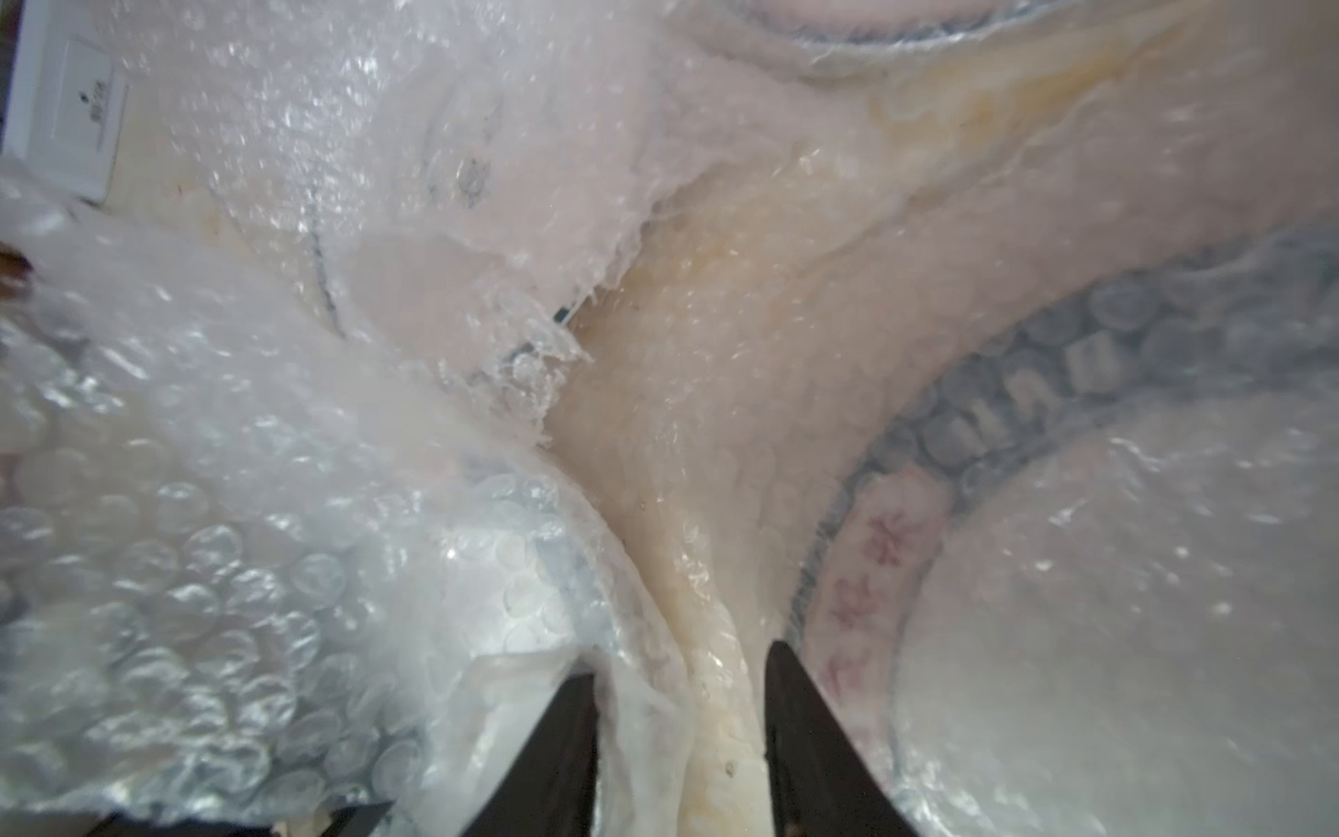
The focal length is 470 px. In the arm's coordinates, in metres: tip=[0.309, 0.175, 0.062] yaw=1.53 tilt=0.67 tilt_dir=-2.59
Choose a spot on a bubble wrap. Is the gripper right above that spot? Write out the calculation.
Bubble wrap: at (1118, 158)
Going straight down, the gripper lands at: (742, 604)
Gap right in the image ~ 0.091 m
Gap up in the image ~ 0.107 m
Image right, in the arm's axes = (cos(yaw), sin(yaw)) = (cos(1.53), sin(1.53)) = (0.041, 0.999)
Image up, in the arm's axes = (-sin(yaw), cos(yaw)) = (-0.999, 0.041)
Move = gap right * image right + gap up * image up = 0.091 * (0.041, 0.999) + 0.107 * (-0.999, 0.041) = (-0.103, 0.095) m
New position = tip + move = (0.309, 0.175) + (-0.103, 0.095) = (0.206, 0.270) m
Distance to move = sqrt((-0.103)**2 + 0.095**2) = 0.140 m
Lined up (within 0.02 m)? 0.140 >= 0.02, so no
